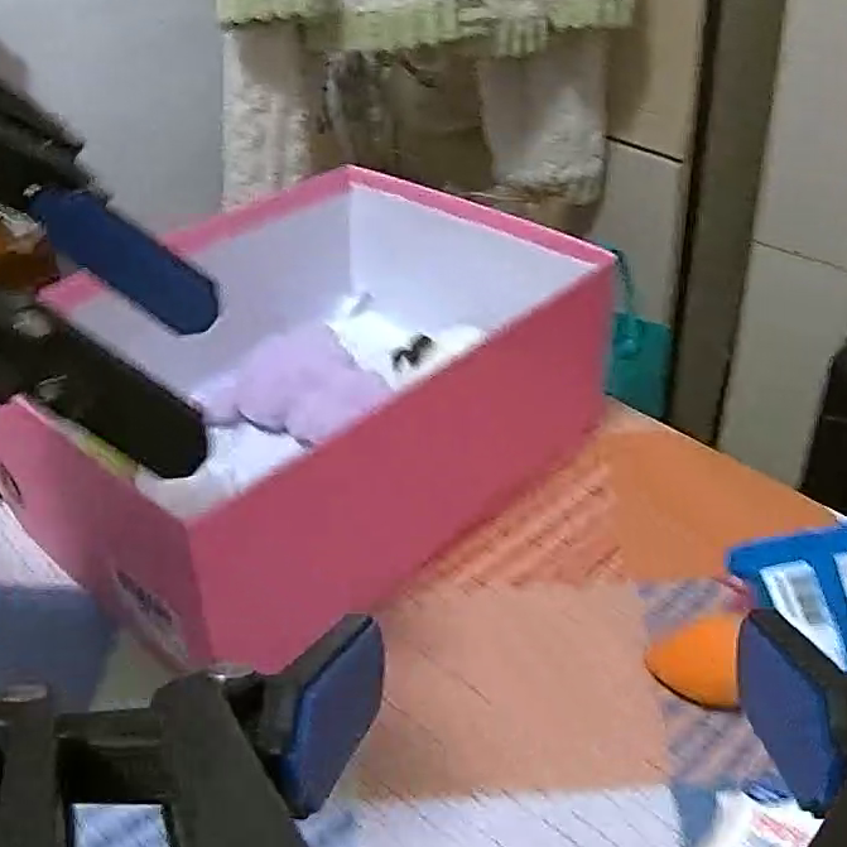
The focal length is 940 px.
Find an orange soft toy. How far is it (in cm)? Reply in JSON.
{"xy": [696, 662], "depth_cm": 37.2}
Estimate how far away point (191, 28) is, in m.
1.441
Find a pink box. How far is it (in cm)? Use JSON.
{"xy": [371, 482], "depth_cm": 37.5}
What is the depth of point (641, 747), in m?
0.363
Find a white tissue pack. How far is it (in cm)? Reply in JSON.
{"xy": [756, 842], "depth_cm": 30.2}
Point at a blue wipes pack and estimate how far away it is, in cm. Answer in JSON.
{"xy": [838, 583], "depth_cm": 37.7}
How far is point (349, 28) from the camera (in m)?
0.983
